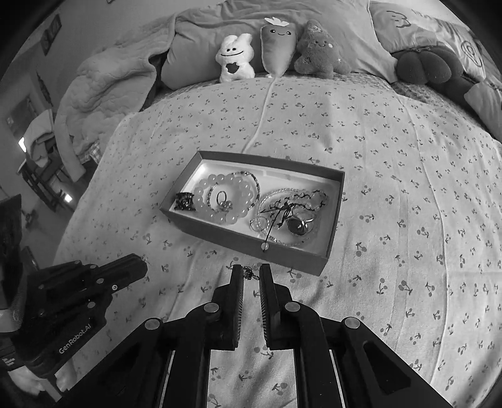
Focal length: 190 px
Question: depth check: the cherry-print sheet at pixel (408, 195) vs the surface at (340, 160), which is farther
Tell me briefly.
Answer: The surface at (340, 160) is further away.

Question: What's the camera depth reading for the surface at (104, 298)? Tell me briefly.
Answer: Somewhere near 3.9 in.

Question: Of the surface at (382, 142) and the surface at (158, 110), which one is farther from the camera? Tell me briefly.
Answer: The surface at (158, 110), by depth.

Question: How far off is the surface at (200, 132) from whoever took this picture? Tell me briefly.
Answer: 14.0 in, roughly.

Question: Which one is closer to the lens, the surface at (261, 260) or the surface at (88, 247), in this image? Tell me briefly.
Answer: The surface at (261, 260), it seems.

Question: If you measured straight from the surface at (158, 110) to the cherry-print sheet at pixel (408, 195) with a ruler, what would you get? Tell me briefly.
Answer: Estimated: 23.4 in.

